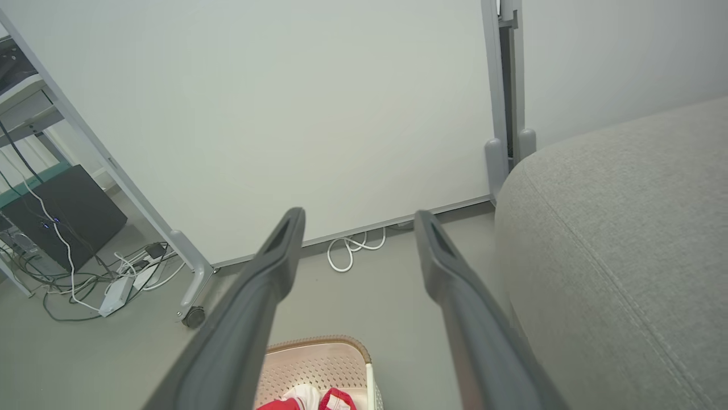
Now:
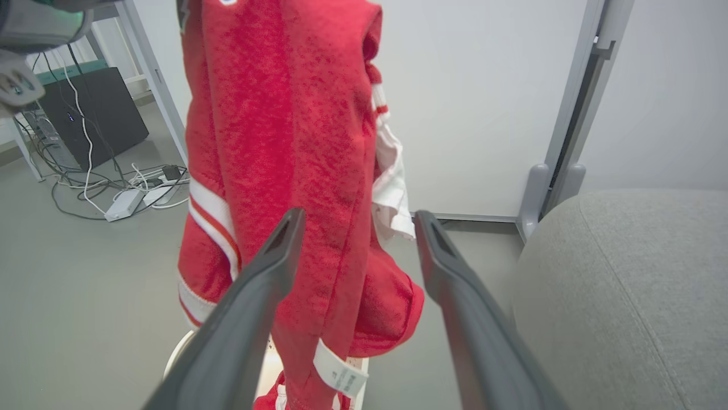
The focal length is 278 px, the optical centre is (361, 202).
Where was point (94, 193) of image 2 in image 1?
[85, 293]
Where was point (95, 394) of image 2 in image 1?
out of view
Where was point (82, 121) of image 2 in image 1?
[54, 226]
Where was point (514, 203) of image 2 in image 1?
[482, 181]
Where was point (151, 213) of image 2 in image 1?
[143, 296]
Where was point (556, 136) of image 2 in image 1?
[496, 110]
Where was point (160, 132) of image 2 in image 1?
[136, 215]
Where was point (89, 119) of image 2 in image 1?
[62, 223]
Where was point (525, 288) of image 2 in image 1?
[504, 262]
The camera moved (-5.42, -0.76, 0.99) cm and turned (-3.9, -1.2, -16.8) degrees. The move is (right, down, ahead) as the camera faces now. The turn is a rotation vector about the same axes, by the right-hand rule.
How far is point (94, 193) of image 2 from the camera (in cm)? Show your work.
Match in image 1: (85, 293)
Lens distortion: too large to triangulate
Estimated depth ≈ 125.3 cm
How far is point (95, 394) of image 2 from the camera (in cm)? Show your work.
Match in image 1: out of view, so can't triangulate
Estimated depth ≈ 53.3 cm
